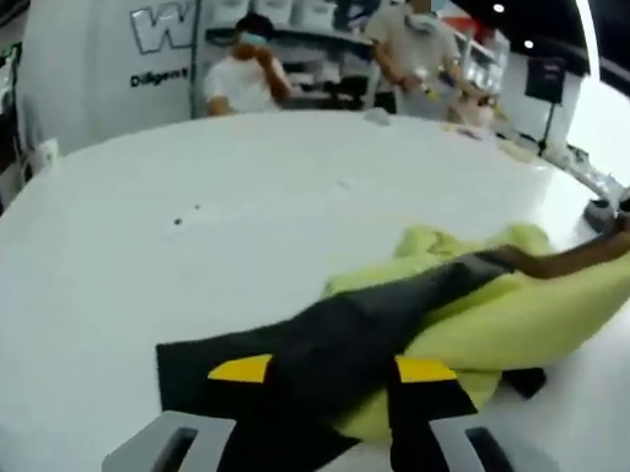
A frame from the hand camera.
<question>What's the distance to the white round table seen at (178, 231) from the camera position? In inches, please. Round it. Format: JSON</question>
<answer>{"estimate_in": 13}</answer>
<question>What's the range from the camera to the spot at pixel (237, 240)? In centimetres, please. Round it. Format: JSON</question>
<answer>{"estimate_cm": 33}</answer>
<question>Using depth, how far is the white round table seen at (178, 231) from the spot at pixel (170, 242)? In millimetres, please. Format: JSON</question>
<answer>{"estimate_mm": 27}</answer>
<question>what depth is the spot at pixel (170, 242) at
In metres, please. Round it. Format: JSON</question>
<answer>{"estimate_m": 0.31}</answer>
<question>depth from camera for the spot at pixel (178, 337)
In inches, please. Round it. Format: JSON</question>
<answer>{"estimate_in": 8}</answer>
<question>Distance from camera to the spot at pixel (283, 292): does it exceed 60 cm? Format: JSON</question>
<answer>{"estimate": false}</answer>
